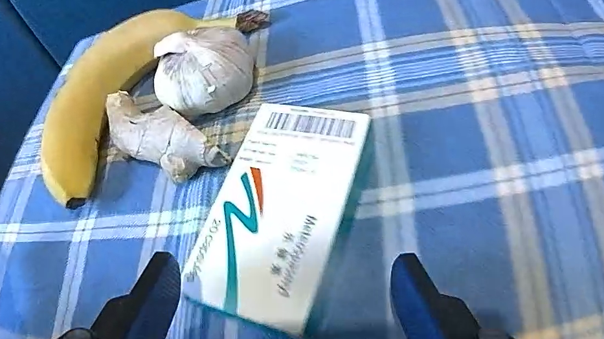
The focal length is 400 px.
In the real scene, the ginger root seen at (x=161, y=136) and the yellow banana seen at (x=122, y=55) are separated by 82 mm, point to point.
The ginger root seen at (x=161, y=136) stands 24 mm high.
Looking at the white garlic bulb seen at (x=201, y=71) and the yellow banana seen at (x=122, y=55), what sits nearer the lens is the white garlic bulb.
